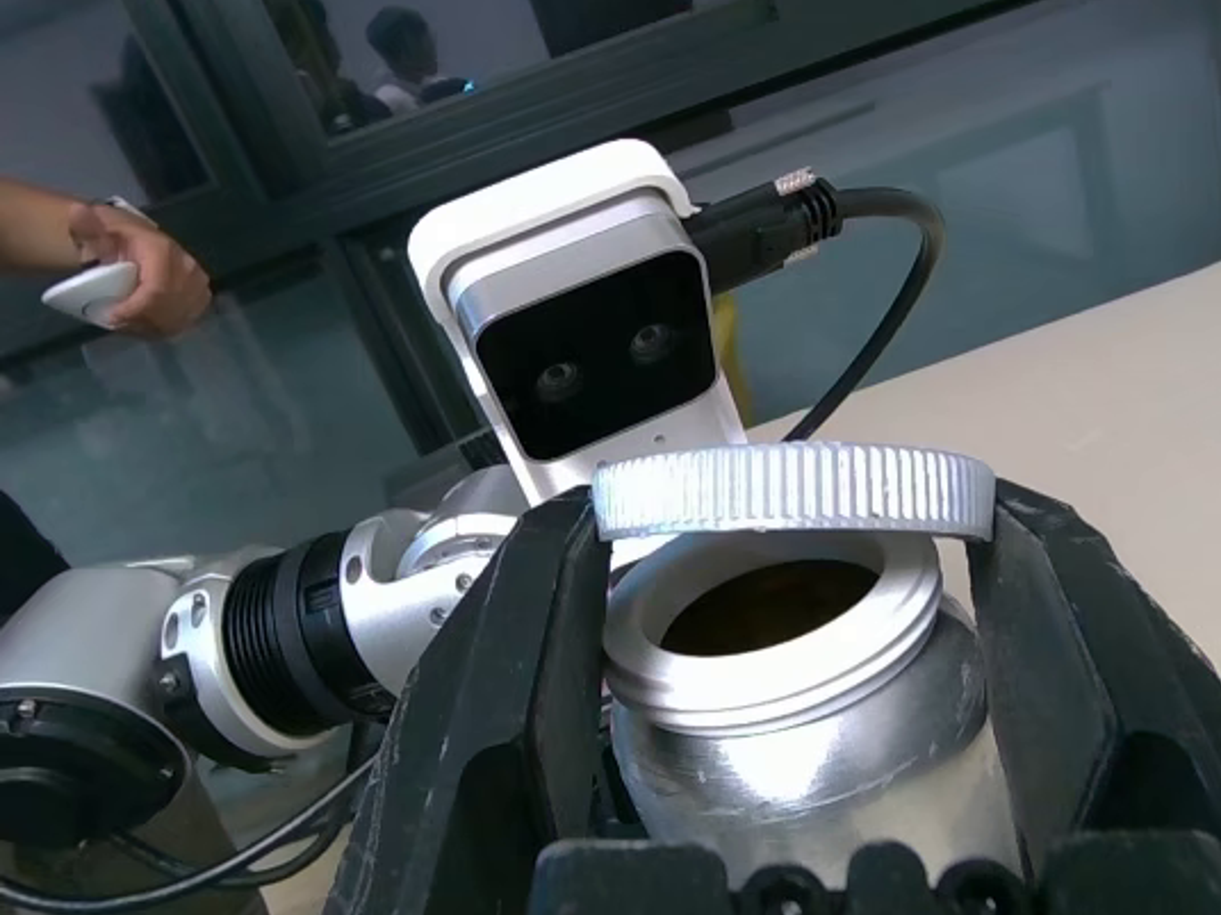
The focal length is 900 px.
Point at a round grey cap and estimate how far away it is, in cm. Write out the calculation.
Position in the image: (793, 490)
Edge pixels: (593, 491), (994, 491)
Apparent size = 994 - 593 = 401 px
Actual size ~ 5.4 cm
Distance = focal length * actual size / apparent size = 900 * 5.4 / 401 = 12.1 cm
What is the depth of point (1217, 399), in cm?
49.4
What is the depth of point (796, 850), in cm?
11.3
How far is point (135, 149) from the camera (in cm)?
94.5
